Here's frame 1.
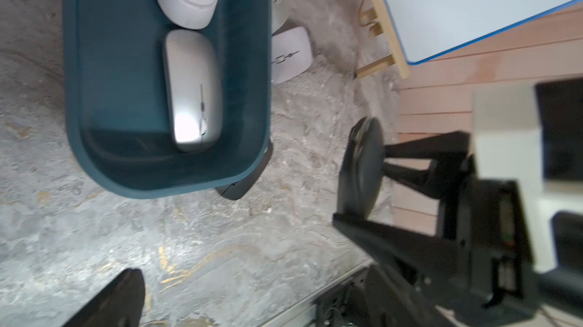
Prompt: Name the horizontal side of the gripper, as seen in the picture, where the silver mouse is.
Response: left

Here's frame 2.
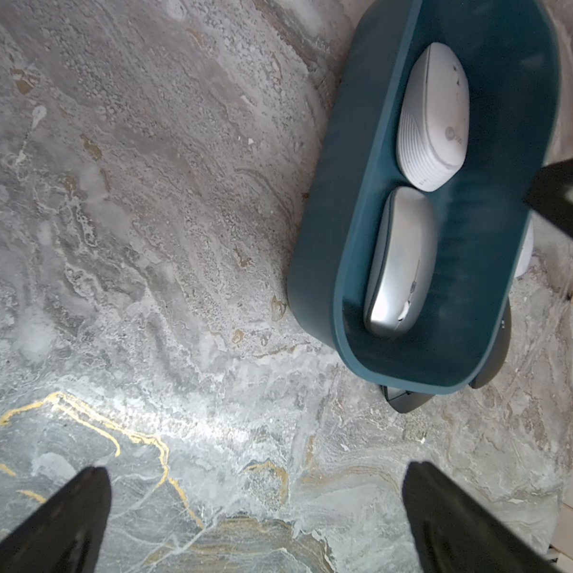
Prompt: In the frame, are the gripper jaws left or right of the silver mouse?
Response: left

